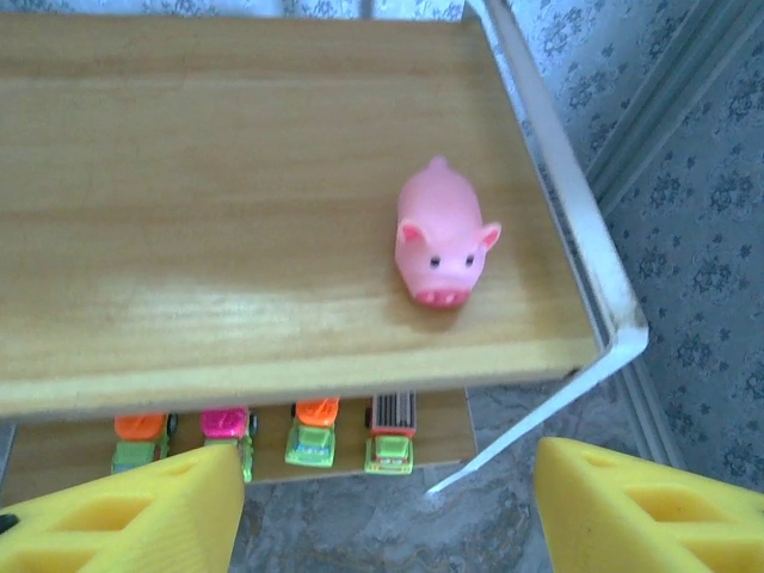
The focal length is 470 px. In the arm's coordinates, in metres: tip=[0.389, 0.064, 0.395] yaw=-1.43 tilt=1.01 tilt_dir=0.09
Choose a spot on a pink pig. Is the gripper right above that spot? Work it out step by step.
Pink pig: pixel (444, 239)
Spot straight below the gripper: (357, 555)
Gap right in the image ≈ 0.019 m
Gap up in the image ≈ 0.070 m
Image right, in the arm's axes = (cos(yaw), sin(yaw)) = (cos(-1.43), sin(-1.43)) = (0.140, -0.990)
Image up, in the arm's axes = (-sin(yaw), cos(yaw)) = (0.990, 0.140)
Move = gap right × image right + gap up × image up = 0.019 × (0.140, -0.990) + 0.070 × (0.990, 0.140) = (0.072, -0.009) m
Target = tip + move = (0.389, 0.064) + (0.072, -0.009) = (0.461, 0.055) m
Length of the move = √(0.072² + (-0.009)²) = 0.073 m
Lined up (within 0.02 m)? 0.073 ≥ 0.02, so no
